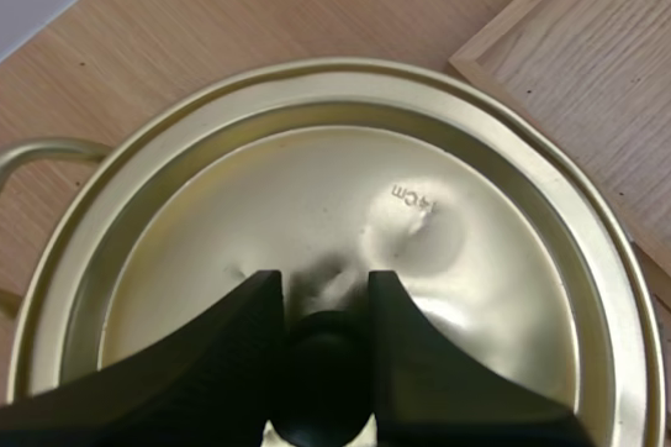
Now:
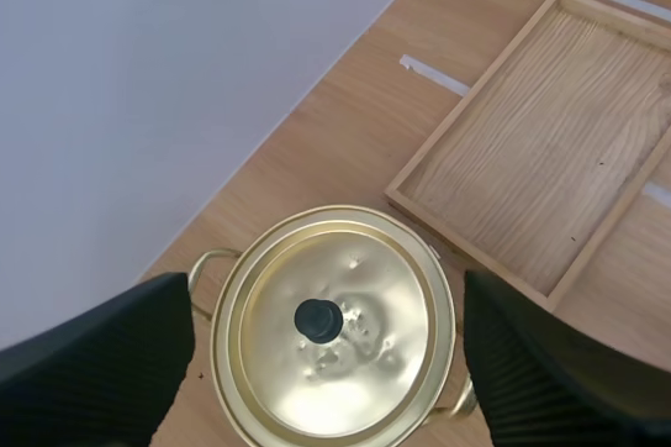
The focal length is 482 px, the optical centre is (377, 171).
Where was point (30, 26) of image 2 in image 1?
out of view
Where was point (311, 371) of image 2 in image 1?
out of view
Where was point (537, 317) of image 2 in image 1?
on the gripper
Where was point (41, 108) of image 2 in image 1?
out of view
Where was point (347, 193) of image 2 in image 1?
[357, 47]
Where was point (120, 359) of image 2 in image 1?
on the gripper
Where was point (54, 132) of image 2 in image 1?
out of view
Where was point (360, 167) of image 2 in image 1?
[389, 0]
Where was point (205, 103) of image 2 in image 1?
out of view
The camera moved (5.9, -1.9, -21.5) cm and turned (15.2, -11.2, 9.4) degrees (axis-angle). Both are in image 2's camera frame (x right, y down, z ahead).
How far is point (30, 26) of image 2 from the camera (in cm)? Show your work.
Same point in image 1: out of view, so can't triangulate
Depth ≈ 27.2 cm
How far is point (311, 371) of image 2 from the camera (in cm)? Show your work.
Same point in image 1: out of view, so can't triangulate
Depth ≈ 30.8 cm
